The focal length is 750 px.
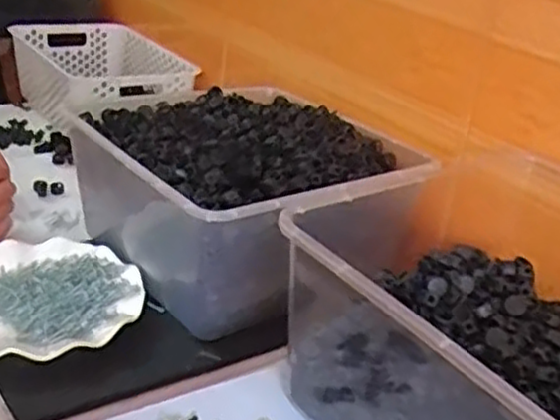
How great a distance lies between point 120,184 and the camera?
2.717 feet

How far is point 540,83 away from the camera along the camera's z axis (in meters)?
0.620

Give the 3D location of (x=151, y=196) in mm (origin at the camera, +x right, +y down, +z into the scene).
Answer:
(-140, -15, 818)

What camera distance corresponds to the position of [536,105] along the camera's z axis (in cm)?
63.3

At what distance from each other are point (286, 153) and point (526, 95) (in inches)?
8.89

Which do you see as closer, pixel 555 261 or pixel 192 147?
pixel 555 261

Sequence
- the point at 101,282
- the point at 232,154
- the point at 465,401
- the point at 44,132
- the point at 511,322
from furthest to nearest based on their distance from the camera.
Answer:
the point at 44,132, the point at 232,154, the point at 101,282, the point at 511,322, the point at 465,401

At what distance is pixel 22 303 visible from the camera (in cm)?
67.2

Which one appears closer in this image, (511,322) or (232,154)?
(511,322)

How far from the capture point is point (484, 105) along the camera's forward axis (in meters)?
0.689

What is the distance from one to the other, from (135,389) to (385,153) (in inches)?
14.33

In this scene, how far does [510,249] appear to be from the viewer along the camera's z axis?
27.24 inches

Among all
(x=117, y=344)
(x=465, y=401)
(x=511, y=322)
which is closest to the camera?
(x=465, y=401)

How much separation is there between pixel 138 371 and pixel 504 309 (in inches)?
11.73

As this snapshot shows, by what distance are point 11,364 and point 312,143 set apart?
34.3 cm

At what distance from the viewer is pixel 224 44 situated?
1.079 metres

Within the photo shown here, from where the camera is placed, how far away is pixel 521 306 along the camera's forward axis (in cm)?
59.4

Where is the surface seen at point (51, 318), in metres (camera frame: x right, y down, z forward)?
(-0.199, 0.095, 0.655)

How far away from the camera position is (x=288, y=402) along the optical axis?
531 mm

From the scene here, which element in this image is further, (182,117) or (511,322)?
(182,117)

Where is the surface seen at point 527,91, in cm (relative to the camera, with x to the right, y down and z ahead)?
(21.1, -10.1, 63.6)

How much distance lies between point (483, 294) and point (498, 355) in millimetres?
61

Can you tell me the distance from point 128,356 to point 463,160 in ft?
1.204
